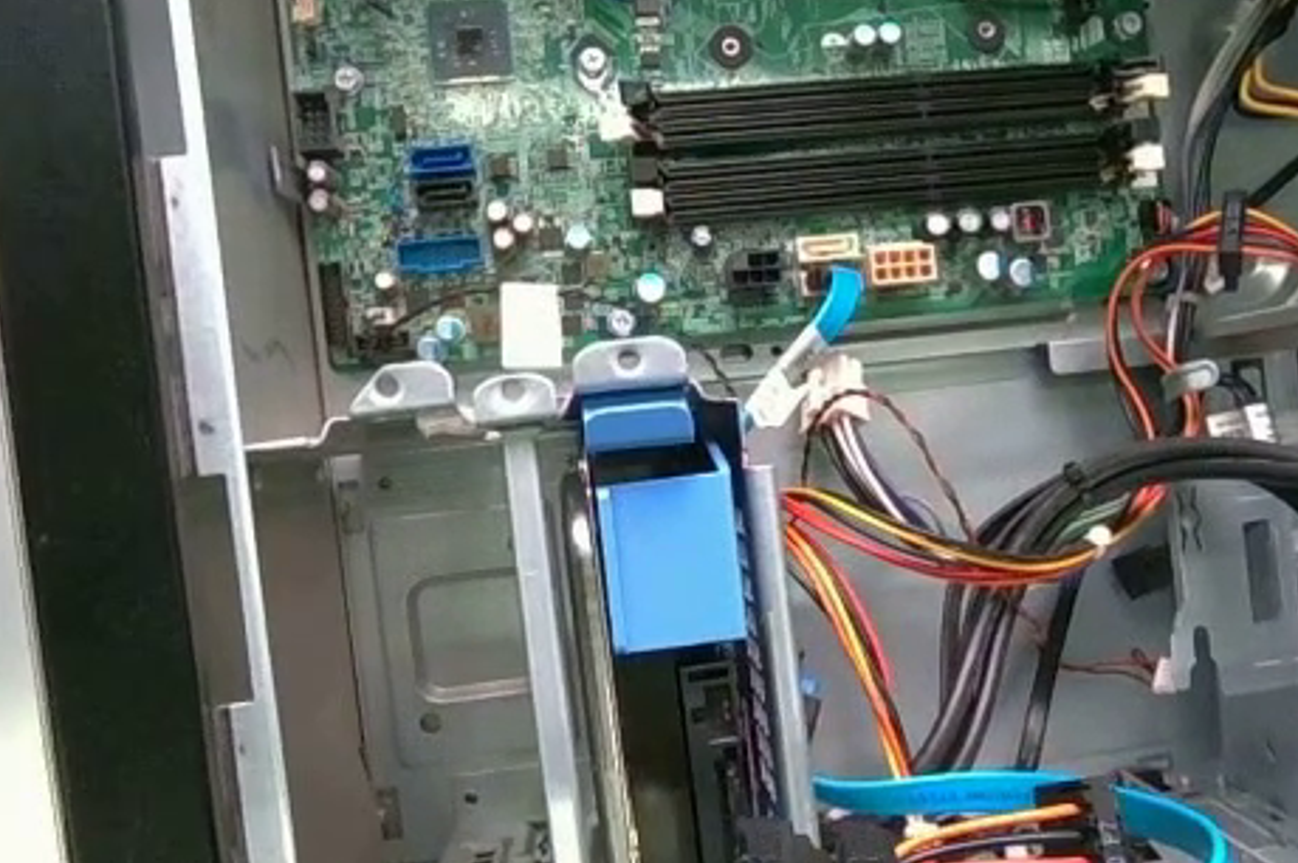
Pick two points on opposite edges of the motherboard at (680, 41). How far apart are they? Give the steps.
Physical span ≈ 24.7 cm
Edges: (293, 64), (1143, 14)
Span in the image = √((1143 − 293)² + (64 − 14)²) = 851 px
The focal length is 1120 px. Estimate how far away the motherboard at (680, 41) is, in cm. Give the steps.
Depth = focal length × physical span / span in the image = 1120 × 24.7 / 851 = 32.5 cm
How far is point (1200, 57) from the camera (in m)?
0.349
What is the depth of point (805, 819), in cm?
18.7
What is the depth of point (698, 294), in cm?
31.9
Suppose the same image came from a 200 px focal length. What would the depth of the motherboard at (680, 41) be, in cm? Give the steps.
Depth = focal length × physical span / span in the image = 200 × 24.7 / 851 = 5.8 cm
